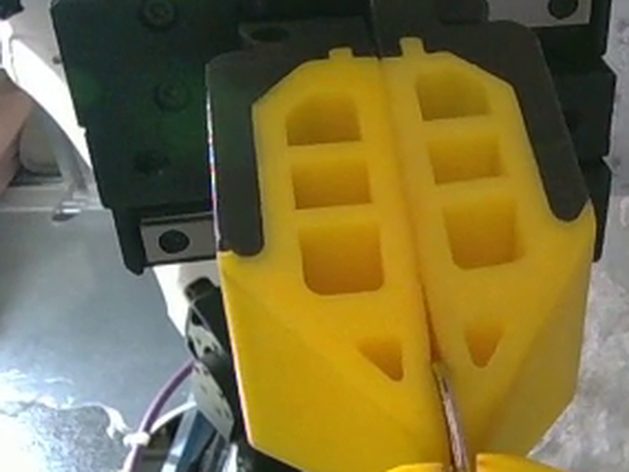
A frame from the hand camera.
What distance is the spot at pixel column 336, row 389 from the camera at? It's 106mm away.
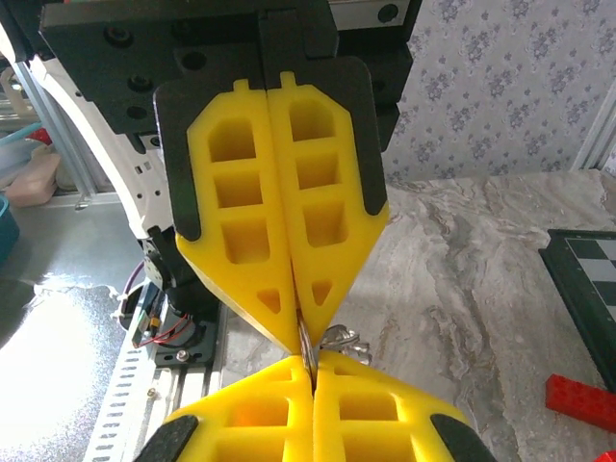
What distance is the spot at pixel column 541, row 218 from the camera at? It's 630mm away.
